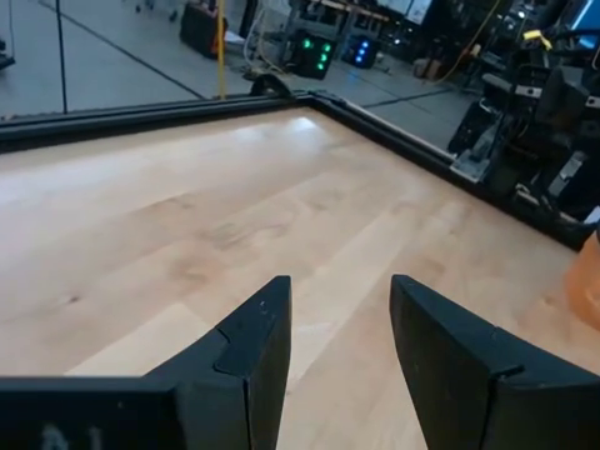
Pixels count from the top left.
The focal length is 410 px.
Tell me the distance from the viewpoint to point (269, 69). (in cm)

438.6 centimeters

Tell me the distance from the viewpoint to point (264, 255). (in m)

0.341 meters

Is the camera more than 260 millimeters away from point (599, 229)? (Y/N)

Y

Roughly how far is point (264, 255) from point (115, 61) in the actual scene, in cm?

322.7 centimeters

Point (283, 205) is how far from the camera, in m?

0.420 meters

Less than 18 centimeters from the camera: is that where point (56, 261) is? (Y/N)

N

